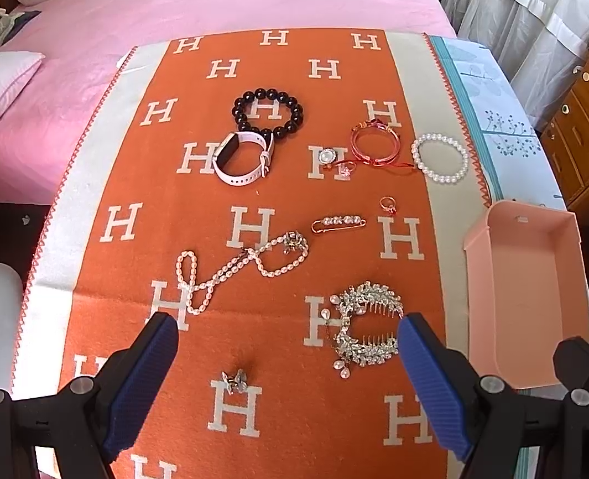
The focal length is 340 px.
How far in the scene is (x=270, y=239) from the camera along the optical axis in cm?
33.5

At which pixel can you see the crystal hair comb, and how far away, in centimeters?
(367,329), 29.4 centimeters

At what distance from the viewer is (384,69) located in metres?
0.448

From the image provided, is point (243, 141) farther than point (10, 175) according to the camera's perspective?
No

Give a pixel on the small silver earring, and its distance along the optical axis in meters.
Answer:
(236, 380), 0.269 meters

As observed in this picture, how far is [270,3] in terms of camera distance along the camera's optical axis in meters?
0.792

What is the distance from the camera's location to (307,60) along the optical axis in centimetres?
45.9

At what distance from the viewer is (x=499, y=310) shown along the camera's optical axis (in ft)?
0.957

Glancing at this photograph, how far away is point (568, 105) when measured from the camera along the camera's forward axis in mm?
894

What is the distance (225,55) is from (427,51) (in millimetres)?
335

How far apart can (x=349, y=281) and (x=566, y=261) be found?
0.826ft

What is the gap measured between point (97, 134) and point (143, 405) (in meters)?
0.455

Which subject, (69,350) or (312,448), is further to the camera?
(69,350)

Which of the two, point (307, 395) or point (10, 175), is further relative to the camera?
point (10, 175)

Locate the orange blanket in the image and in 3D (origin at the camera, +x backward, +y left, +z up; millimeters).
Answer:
(253, 470), at (-243, 34, -200)

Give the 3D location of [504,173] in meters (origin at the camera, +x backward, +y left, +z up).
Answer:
(-0.365, -0.267, 0.079)

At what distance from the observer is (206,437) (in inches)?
10.06

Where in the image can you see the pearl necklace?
(236,268)

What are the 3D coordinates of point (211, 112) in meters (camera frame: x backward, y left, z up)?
(-0.417, 0.110, 0.167)

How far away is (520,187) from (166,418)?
46.8 centimetres

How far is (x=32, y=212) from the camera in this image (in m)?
1.130
